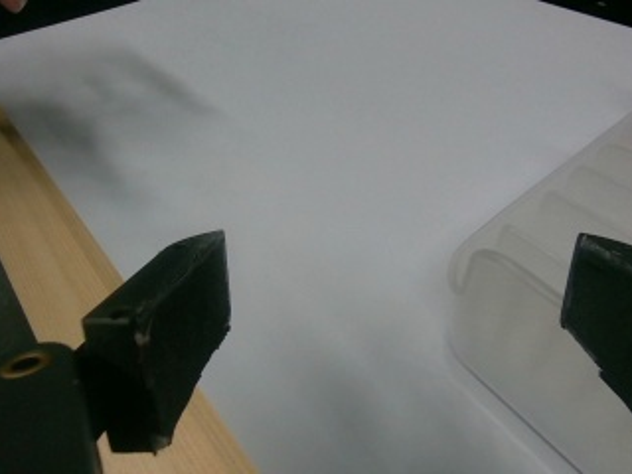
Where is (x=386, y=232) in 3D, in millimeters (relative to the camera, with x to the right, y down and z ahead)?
(42, -3, 250)

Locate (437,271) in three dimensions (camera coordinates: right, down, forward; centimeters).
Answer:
(6.6, 1.9, 22.7)

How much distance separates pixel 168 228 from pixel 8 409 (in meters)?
0.223

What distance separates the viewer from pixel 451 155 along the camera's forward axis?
0.955ft

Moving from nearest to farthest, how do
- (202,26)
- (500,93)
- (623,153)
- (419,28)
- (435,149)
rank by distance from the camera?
(623,153), (435,149), (500,93), (419,28), (202,26)

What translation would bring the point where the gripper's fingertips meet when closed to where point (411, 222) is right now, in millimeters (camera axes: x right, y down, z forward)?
(39, -15, 142)

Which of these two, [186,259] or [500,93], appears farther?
[500,93]

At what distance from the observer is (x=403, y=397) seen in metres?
0.185

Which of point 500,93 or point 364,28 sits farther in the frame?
point 364,28

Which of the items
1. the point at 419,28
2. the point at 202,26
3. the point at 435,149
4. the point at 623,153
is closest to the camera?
the point at 623,153

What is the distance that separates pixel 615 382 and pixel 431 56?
1.218 feet

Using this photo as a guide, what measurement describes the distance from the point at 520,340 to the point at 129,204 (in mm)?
248

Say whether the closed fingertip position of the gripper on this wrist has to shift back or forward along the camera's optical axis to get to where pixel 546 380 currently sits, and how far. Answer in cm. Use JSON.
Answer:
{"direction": "forward", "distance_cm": 2.4}

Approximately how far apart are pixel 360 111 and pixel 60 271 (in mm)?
234

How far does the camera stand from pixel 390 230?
0.251 meters

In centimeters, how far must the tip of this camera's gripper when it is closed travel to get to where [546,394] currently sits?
8.1

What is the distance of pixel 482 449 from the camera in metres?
0.167

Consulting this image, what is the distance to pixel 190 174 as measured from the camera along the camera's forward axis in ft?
0.995

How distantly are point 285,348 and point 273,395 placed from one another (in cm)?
2.3

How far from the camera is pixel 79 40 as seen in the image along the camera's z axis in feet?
1.525

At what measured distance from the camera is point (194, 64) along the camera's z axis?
41.2 centimetres

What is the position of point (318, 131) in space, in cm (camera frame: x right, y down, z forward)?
(0.3, -7.9, 32.3)

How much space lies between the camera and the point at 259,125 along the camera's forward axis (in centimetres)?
33.6

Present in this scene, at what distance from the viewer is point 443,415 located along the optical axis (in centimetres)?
17.8

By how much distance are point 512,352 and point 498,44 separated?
13.83 inches

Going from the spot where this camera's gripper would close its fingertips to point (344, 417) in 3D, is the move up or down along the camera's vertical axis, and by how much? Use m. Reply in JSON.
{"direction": "down", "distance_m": 0.071}

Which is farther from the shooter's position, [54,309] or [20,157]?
[20,157]
